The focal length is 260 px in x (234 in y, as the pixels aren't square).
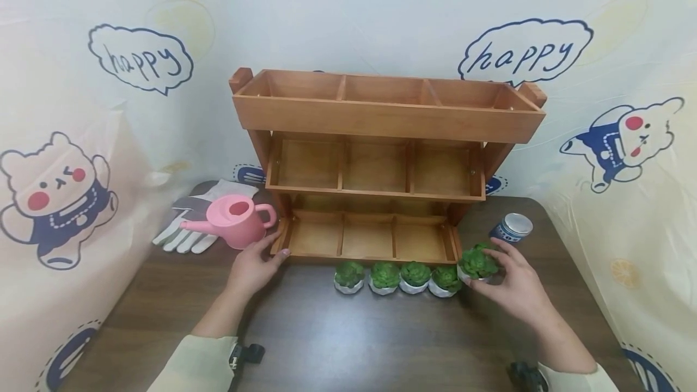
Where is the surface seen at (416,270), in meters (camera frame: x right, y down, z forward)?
(0.123, 0.173, 0.533)

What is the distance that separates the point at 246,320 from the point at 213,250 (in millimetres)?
210

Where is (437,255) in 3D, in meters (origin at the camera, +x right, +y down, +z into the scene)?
(0.189, 0.161, 0.613)

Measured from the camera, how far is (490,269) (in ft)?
1.587

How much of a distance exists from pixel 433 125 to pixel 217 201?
0.481 metres

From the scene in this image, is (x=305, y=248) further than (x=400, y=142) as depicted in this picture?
Yes

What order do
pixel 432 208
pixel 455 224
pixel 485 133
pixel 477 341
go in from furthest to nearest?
pixel 432 208, pixel 455 224, pixel 477 341, pixel 485 133

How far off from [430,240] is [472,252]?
0.473 ft

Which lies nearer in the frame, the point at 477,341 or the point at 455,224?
the point at 477,341

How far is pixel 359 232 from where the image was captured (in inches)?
26.48

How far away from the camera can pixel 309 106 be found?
0.324 m

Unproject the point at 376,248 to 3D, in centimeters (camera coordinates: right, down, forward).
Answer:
(4.6, 14.4, 62.4)

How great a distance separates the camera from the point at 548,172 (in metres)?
0.669

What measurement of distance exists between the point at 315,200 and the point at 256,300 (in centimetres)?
30.7

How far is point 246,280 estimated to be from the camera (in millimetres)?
459

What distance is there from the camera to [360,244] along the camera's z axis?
0.635 metres

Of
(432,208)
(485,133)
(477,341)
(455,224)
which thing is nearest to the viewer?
(485,133)

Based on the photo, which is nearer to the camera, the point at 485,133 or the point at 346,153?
the point at 485,133

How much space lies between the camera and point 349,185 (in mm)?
508

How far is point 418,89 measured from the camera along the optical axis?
1.377 ft

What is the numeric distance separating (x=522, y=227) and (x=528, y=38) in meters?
0.414

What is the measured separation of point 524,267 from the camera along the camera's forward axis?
0.434m

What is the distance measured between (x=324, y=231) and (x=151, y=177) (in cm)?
43.8
